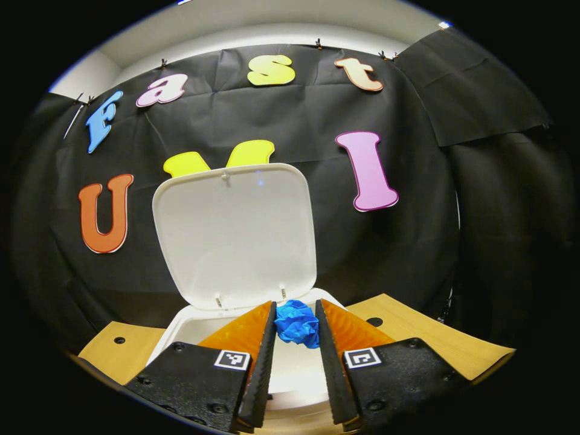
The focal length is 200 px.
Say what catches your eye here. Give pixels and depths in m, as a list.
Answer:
- white desktop garbage bin (179,329): 0.154 m
- blue crumpled paper (297,324): 0.106 m
- wooden worktop (426,335): 0.297 m

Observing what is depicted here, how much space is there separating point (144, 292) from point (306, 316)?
58.3 centimetres

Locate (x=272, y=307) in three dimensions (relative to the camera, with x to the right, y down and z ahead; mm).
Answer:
(-14, 75, 128)

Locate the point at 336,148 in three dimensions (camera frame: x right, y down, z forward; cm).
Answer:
(14.4, -24.9, 56.3)

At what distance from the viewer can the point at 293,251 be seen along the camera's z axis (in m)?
0.218

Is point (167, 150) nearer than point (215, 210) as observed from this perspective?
No

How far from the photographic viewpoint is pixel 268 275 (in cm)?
21.7

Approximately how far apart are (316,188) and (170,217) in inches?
17.06

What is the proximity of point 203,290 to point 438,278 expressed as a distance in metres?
0.789

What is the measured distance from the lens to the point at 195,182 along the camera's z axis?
7.17 inches

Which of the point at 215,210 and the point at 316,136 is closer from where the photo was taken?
the point at 215,210

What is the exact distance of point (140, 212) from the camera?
0.449m

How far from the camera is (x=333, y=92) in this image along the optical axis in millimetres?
577

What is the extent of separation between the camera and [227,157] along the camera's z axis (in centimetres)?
52.3

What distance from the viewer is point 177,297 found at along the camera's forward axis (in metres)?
0.448

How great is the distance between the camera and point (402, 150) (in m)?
0.580

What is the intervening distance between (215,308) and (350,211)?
47.0cm

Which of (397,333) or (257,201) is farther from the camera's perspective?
(397,333)
